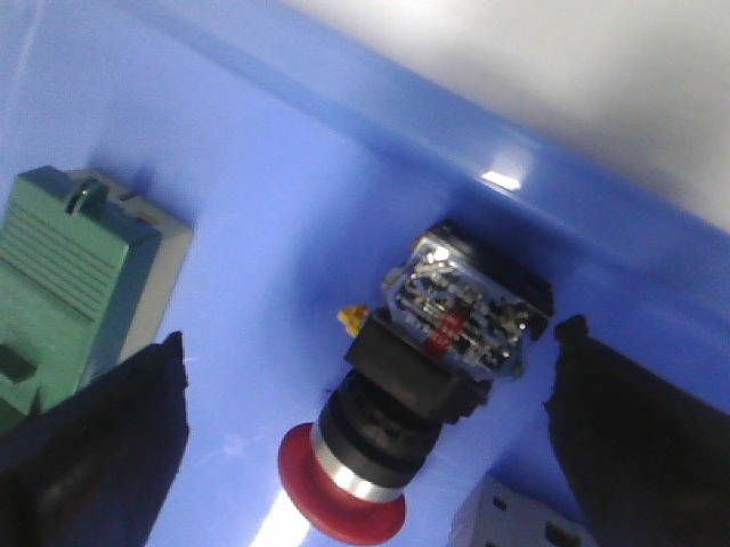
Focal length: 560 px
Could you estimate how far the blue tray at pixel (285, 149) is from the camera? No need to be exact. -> About 6 inches
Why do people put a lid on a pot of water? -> A lid traps heat so the water boils faster.
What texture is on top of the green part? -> Parallel raised ridges
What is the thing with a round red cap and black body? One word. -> Button
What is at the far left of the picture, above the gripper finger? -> It is a green and grey plastic part with a small loop on top.
